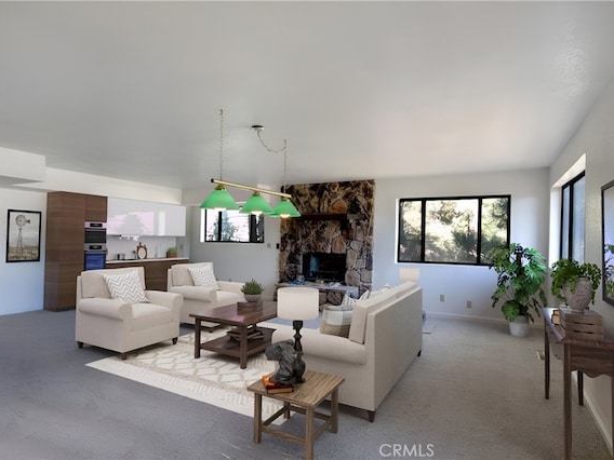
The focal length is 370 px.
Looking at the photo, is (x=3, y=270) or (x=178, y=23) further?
(x=3, y=270)

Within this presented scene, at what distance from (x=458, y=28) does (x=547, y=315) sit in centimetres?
225

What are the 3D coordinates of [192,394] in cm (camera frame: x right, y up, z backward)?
(-98, -141, -316)

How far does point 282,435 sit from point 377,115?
275 centimetres

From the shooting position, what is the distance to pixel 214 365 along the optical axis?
3888 millimetres

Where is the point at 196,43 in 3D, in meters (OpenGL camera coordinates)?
(-0.68, 1.14, -2.25)

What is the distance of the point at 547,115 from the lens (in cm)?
341

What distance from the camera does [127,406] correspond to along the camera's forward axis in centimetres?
292

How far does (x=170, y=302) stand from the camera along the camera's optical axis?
4595 millimetres

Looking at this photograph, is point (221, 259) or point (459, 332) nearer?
point (459, 332)

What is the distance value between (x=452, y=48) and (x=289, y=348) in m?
2.14

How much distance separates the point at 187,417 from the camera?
2.77 meters

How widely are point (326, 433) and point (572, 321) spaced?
1735 millimetres

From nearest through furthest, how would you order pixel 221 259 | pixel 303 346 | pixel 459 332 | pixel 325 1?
pixel 325 1 → pixel 303 346 → pixel 459 332 → pixel 221 259

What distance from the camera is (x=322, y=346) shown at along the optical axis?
2865 millimetres

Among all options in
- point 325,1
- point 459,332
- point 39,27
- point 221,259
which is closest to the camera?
point 325,1

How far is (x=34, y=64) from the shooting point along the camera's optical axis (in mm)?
2576

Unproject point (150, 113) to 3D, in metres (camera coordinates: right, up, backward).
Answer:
(-1.51, 1.12, -3.57)

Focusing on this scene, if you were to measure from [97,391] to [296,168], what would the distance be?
13.9 ft

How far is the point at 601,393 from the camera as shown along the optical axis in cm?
273

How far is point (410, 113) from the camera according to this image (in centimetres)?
340

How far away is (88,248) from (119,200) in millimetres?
1153

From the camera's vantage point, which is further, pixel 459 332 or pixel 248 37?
pixel 459 332
